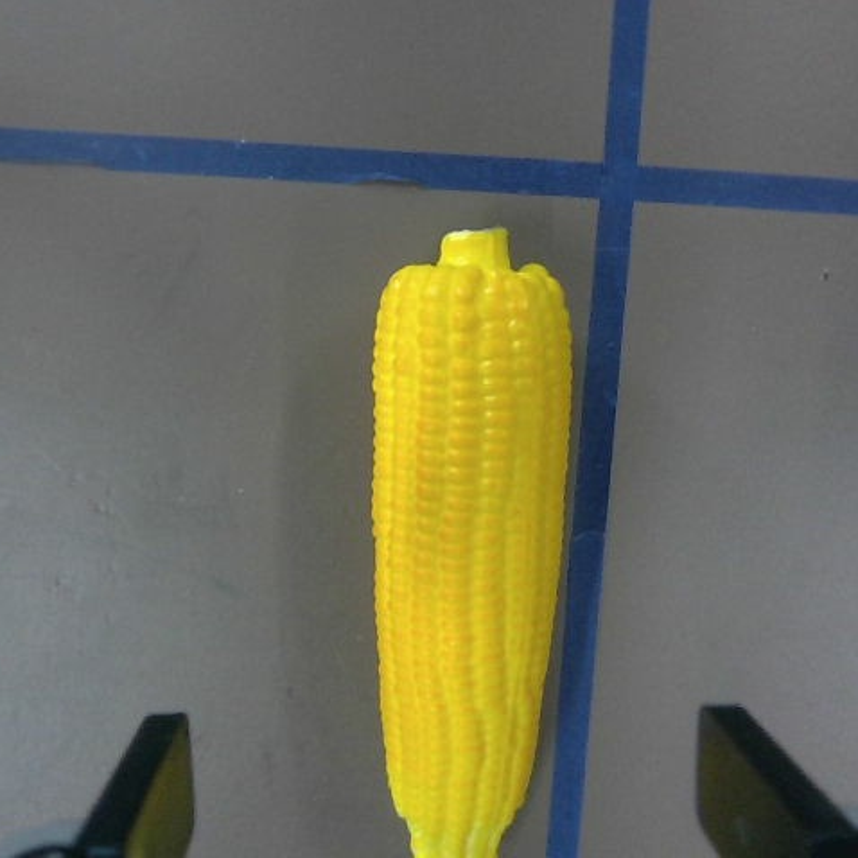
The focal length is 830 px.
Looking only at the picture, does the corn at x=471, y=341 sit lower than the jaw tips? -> No.
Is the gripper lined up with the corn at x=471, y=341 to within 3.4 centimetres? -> no
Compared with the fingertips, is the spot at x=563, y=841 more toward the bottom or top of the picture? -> The spot at x=563, y=841 is closer to the bottom edge than the fingertips.
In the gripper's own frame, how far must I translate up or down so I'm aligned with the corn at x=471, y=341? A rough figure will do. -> Shift 7 centimetres up.
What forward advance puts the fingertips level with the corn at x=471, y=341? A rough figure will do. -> The corn at x=471, y=341: 4 centimetres.
